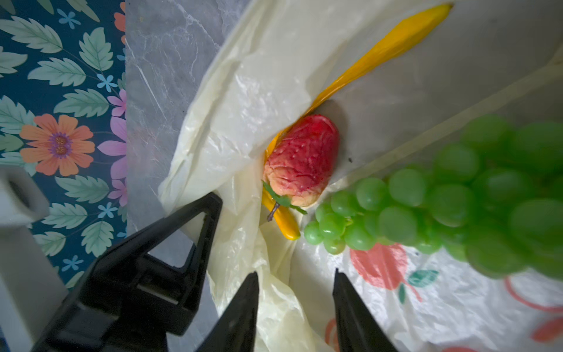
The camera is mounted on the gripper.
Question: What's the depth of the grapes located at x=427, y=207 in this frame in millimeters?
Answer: 95 millimeters

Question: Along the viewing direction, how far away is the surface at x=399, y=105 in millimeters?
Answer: 140 millimeters

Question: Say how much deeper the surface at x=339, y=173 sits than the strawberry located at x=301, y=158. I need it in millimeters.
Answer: 25 millimeters

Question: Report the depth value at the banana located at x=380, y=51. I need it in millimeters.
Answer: 126 millimeters

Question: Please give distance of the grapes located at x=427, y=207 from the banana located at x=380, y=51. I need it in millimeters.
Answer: 93 millimeters

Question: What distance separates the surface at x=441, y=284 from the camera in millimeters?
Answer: 131 millimeters

